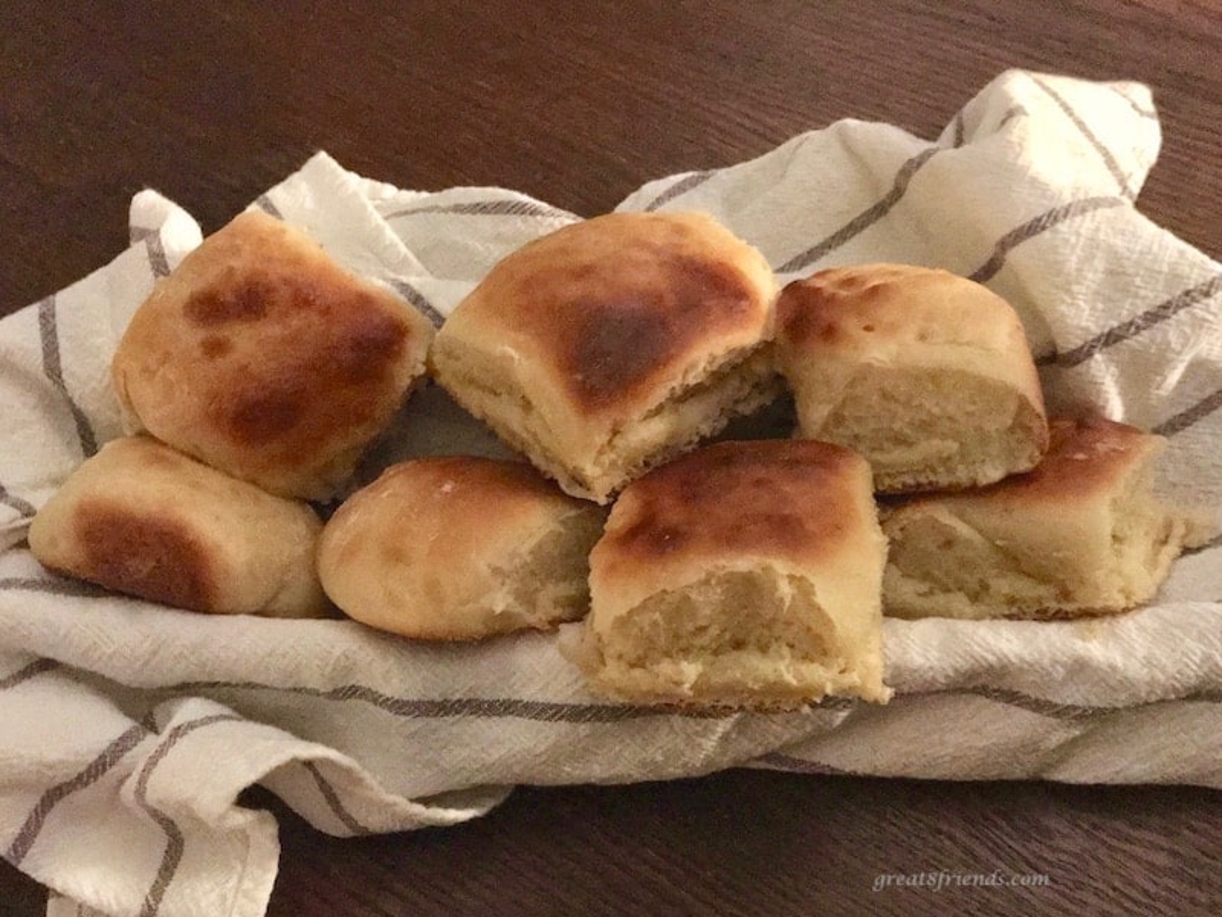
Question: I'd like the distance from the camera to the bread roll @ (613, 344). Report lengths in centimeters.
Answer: 38.4 centimeters.

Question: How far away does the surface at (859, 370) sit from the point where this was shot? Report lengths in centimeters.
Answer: 38.2 centimeters.

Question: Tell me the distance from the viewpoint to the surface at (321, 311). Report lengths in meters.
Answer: 0.420 meters.

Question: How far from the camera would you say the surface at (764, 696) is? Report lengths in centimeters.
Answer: 36.7 centimeters.

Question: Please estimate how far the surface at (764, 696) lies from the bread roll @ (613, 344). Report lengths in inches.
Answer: 3.3 inches.

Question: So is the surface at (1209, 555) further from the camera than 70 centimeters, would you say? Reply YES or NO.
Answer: NO.

